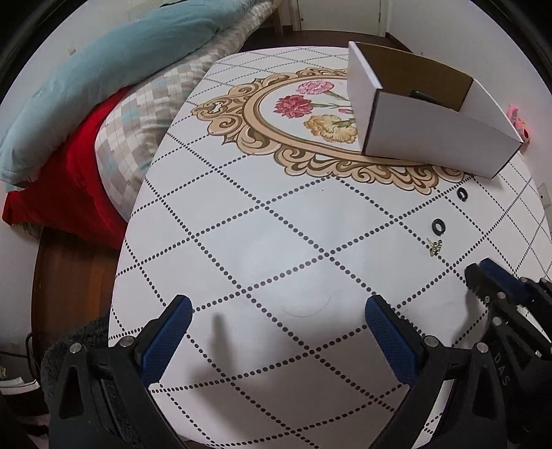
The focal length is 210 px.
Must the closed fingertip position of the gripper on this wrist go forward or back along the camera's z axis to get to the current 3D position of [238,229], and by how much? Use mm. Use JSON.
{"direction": "forward", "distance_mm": 33}

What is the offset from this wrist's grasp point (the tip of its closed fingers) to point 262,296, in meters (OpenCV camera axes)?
(-0.010, 0.008, 0.012)

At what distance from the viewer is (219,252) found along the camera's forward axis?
15.8cm

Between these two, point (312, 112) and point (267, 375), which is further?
point (312, 112)

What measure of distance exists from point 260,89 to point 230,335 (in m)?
0.28

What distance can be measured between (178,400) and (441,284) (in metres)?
0.23

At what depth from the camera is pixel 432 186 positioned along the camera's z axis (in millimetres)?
154

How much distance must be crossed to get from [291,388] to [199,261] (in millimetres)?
117

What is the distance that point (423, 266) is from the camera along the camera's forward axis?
132 mm

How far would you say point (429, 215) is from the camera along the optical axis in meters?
0.14

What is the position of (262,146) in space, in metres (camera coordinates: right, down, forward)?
(-0.014, -0.085, 0.191)

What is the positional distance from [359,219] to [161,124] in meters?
0.32

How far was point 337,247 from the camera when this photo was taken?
0.15m

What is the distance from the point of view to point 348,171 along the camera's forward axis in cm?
17.0

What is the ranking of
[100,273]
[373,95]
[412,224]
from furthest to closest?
[100,273], [412,224], [373,95]

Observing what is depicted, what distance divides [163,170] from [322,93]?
0.682 feet

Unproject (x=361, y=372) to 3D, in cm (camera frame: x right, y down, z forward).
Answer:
(5.7, 9.4, 11.4)

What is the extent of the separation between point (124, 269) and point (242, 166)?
0.499 ft

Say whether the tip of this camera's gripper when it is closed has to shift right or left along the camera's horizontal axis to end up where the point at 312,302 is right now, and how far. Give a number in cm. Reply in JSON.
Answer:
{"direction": "right", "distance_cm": 2.4}

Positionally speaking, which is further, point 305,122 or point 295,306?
point 305,122

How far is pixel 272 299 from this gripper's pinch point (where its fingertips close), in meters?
0.01

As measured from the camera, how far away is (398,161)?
0.547 feet

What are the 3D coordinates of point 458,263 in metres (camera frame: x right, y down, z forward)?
(0.150, 0.024, 0.127)

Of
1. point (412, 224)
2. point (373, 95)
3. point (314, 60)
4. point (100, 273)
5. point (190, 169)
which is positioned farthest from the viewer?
point (100, 273)

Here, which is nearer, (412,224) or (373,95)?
(373,95)

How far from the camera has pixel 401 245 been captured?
141mm

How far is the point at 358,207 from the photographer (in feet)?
0.51
